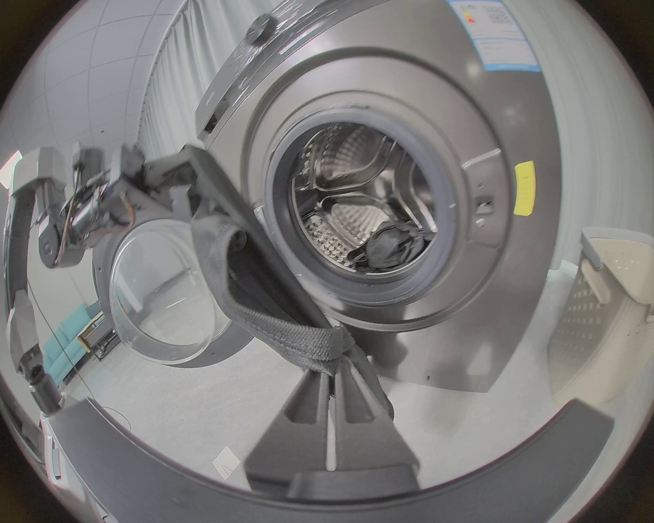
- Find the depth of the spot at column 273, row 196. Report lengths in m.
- Its depth is about 0.315 m.
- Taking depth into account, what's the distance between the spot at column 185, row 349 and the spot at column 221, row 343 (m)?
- 0.101 m or so.
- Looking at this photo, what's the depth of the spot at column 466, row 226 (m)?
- The depth is 0.174 m.
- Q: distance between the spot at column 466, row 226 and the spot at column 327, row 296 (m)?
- It comes to 0.290 m.
